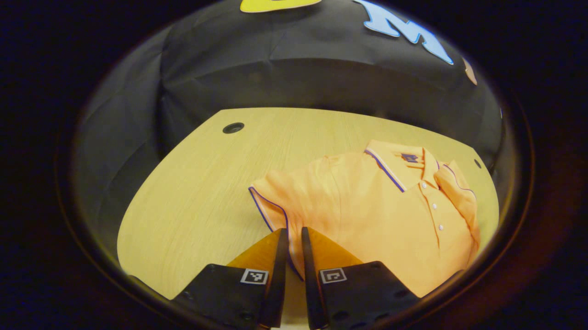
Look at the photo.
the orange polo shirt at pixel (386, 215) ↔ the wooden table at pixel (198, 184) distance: 294 mm
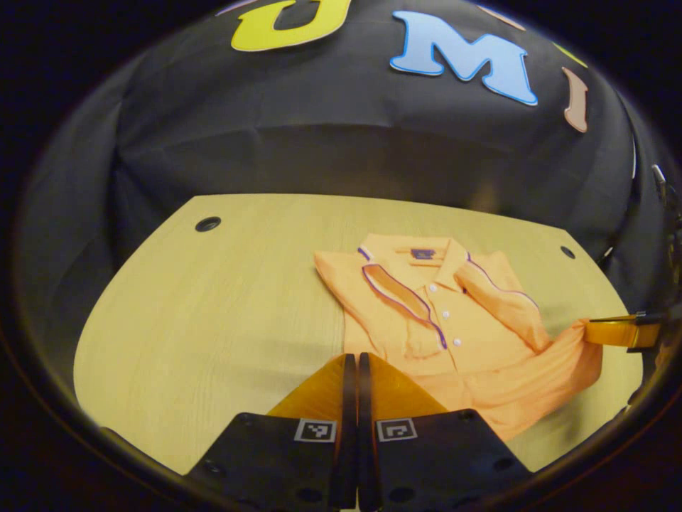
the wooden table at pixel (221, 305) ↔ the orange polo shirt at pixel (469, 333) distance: 320 mm
